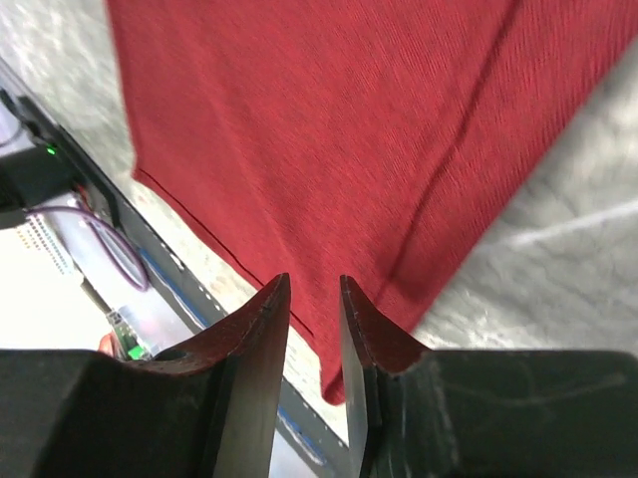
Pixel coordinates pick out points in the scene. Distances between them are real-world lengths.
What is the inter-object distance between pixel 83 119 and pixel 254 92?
28.9 cm

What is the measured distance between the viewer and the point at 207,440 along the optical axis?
63 mm

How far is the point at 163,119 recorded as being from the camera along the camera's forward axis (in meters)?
0.25

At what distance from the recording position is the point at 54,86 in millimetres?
380

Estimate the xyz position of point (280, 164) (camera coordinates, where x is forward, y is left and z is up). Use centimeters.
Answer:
(18.0, 2.1, 3.3)

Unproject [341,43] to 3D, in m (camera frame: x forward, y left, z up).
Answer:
(0.128, -0.005, 0.064)

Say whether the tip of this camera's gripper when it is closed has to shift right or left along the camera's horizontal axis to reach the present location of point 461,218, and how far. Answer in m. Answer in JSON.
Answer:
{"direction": "right", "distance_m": 0.049}

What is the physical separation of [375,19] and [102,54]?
239 millimetres

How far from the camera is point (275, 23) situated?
0.472 ft

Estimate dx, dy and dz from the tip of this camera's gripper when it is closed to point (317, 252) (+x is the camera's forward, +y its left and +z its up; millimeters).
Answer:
(42, -1, 11)

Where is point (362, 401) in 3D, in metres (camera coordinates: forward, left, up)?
(0.062, -0.006, -0.026)

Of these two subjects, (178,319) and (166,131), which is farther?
(178,319)

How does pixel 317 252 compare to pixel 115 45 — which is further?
pixel 115 45

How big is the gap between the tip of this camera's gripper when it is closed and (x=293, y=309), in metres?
0.09

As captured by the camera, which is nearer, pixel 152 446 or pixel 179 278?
pixel 152 446

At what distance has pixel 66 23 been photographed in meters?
0.29

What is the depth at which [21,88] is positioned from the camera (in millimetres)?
469

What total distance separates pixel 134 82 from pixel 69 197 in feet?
0.97

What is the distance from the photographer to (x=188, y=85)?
0.21 metres

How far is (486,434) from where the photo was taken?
0.03 metres

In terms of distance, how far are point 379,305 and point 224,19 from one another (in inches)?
5.48

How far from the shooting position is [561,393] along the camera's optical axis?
1.25 inches

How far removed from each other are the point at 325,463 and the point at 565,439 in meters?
0.39

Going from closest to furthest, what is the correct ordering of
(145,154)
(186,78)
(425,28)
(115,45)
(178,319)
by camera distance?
1. (425,28)
2. (186,78)
3. (115,45)
4. (145,154)
5. (178,319)

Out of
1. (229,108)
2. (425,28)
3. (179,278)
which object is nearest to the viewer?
(425,28)

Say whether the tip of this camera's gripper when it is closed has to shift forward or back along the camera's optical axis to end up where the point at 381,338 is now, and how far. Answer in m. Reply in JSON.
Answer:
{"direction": "back", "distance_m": 0.062}

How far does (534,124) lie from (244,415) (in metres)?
0.10
